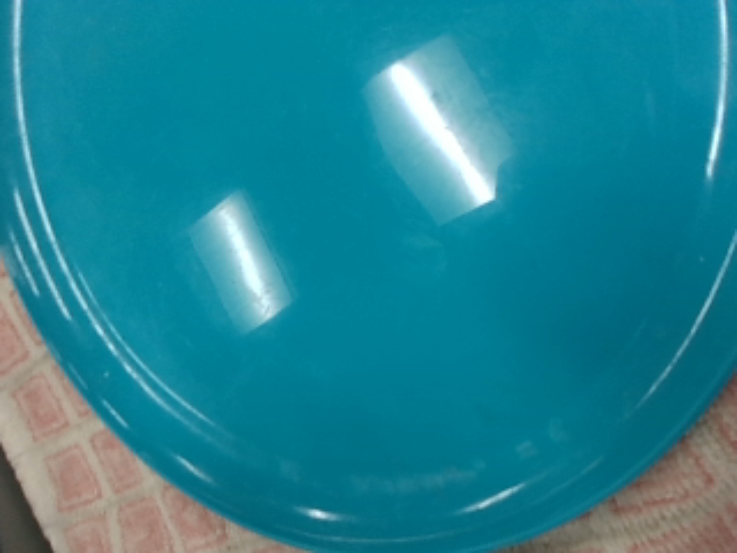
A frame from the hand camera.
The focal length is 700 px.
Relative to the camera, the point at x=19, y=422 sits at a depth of 8.1 in.
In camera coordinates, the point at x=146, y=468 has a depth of 7.2 in.
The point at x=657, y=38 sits 4.0 in from the camera.
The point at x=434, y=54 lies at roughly 4.7 in from the camera.
